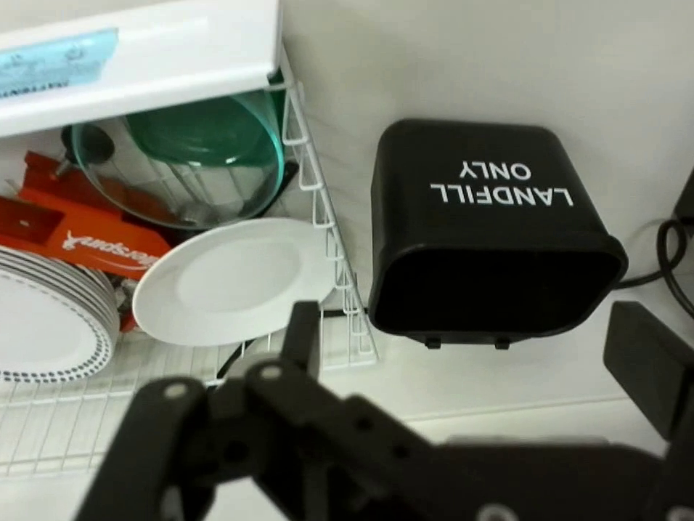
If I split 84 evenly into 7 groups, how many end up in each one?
Each group gets 12.
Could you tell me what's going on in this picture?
A gripper is seen over a white wire rack holding plates and other kitchen items, next to a black container with white lettering on it.
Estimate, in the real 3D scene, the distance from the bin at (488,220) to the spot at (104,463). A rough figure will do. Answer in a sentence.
The estimated distance from the spot at (104,463) to the bin at (488,220) is 336 mm.
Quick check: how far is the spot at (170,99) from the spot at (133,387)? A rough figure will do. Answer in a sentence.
The segment joining the spot at (170,99) and the spot at (133,387) has a length of 515 mm.
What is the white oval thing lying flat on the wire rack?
It looks like a white oval plate or platter.
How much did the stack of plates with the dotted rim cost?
Can't tell from the photo.
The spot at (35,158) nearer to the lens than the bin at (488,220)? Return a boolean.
False
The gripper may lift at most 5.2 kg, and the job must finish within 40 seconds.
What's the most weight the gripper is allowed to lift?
5.2 kg
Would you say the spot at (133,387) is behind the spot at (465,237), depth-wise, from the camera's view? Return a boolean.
True
